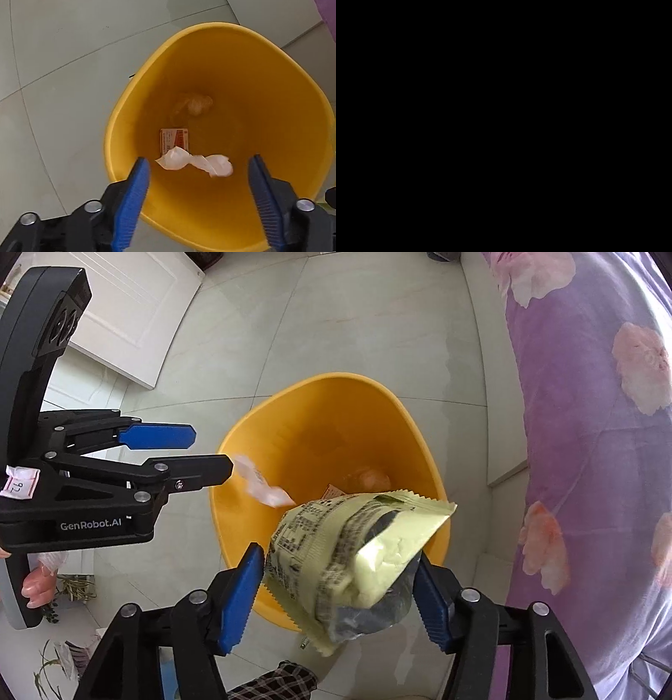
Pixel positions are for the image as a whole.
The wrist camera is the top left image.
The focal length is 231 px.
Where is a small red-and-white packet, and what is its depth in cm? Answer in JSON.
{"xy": [173, 139], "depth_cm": 40.9}
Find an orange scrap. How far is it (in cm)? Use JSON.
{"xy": [195, 103], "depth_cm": 40.5}
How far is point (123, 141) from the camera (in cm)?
24.1
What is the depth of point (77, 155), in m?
0.528
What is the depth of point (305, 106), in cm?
25.5
